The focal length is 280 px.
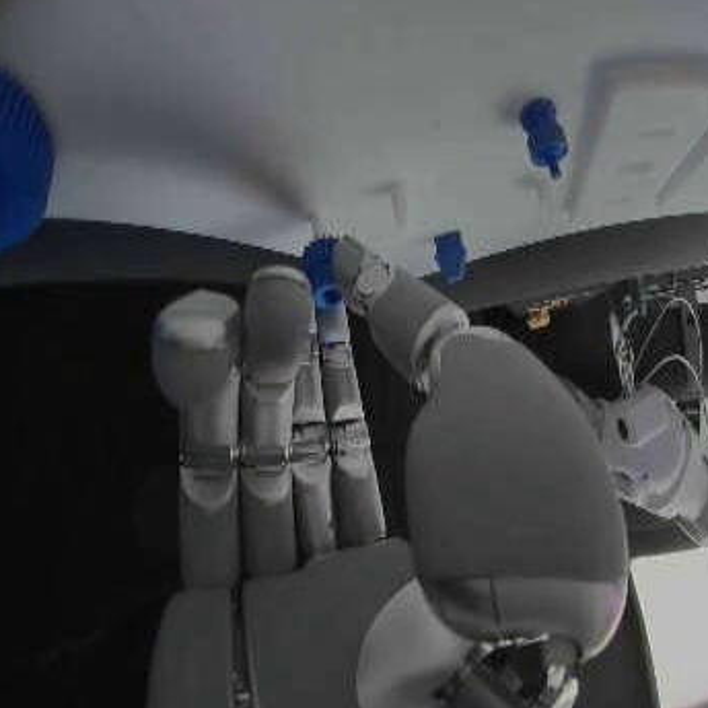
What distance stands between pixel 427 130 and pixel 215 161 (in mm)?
73

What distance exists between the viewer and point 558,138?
0.215ft

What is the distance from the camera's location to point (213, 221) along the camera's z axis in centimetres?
11.7

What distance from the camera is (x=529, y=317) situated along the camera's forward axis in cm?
167.9

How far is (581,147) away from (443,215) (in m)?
0.080

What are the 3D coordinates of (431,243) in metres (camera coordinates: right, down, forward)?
(0.054, -0.064, 0.189)

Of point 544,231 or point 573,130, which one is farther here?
point 544,231

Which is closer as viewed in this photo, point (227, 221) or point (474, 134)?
point (474, 134)

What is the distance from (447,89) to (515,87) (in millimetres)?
22

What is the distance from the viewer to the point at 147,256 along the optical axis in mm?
130

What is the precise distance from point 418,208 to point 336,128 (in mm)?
71

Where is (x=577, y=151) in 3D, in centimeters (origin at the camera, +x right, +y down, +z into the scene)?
(9.4, -7.4, 8.5)

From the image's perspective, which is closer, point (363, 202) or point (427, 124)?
point (427, 124)

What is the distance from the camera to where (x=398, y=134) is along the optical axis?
0.086 metres

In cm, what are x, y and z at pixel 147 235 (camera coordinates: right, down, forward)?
(-10.1, -4.7, 11.3)

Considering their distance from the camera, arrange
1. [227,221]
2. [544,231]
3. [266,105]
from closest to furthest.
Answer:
1. [266,105]
2. [227,221]
3. [544,231]

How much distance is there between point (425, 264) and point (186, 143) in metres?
0.196

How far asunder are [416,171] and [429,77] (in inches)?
1.80

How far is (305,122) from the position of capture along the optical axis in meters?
0.076

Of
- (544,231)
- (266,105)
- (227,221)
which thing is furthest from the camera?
(544,231)

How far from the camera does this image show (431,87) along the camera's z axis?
2.63 inches

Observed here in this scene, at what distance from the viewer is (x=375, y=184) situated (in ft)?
0.377

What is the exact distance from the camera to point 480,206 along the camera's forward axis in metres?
0.141
